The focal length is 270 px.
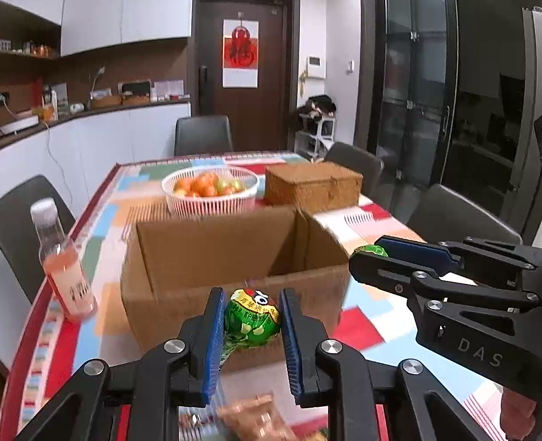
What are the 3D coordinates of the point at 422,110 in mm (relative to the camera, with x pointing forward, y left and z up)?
(1455, -989, 707)

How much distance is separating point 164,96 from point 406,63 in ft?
6.046

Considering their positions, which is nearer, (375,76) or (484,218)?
(484,218)

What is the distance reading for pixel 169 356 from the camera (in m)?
0.070

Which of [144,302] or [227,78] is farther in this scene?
[227,78]

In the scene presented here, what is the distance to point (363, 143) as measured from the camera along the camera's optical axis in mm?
2042

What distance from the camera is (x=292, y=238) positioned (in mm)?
405

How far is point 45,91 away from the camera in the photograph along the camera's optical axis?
1.462 metres

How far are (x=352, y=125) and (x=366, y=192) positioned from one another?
4.513ft

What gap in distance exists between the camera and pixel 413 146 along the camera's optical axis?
161.5 centimetres

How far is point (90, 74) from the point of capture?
1.624 m

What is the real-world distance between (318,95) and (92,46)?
6.533 feet

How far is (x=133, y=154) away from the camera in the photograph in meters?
1.829

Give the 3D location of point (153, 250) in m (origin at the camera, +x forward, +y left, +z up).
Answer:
(0.342, 0.159, -0.040)

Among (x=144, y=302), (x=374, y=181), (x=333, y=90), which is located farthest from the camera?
(x=333, y=90)

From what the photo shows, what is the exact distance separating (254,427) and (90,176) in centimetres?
216.3

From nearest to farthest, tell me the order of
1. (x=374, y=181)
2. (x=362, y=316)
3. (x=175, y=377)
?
(x=175, y=377)
(x=362, y=316)
(x=374, y=181)

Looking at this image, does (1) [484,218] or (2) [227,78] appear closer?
(1) [484,218]

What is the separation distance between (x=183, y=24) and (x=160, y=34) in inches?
7.02

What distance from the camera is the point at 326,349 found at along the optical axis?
7.4 cm

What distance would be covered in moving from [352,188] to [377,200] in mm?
1480

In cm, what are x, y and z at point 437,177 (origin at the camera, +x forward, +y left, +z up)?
(142.7, -103.1, 26.7)

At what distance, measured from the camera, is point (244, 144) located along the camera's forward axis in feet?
8.485
